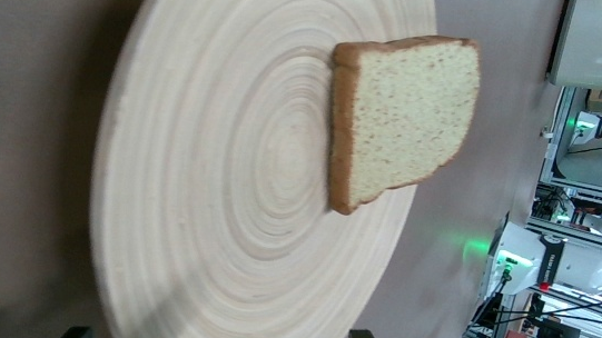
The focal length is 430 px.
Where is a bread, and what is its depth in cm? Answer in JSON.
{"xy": [405, 92], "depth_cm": 29.3}
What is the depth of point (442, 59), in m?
0.302
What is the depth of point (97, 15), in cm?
15.9
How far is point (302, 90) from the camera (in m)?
0.257
